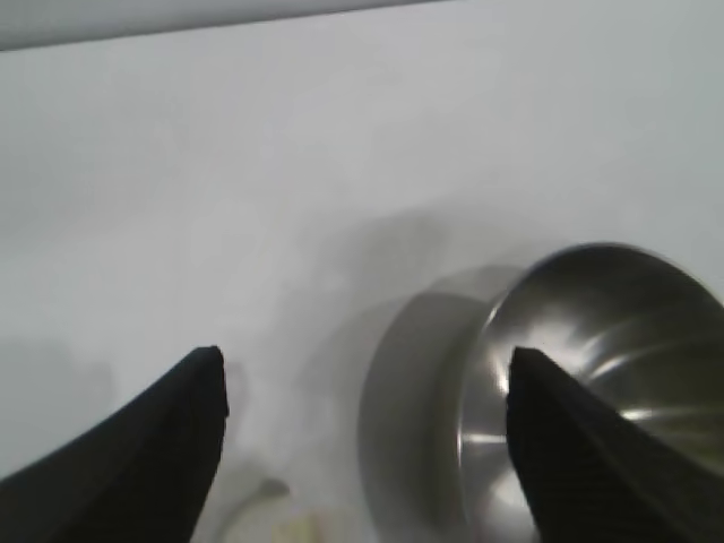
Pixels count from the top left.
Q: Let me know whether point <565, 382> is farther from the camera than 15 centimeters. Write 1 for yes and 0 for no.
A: 0
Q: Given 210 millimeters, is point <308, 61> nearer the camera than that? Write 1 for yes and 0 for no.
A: 0
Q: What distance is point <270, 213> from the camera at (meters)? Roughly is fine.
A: roughly 0.35 meters
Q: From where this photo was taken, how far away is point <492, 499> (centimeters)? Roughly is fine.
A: roughly 34 centimeters
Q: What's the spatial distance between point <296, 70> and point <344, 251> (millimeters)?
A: roughly 127 millimeters
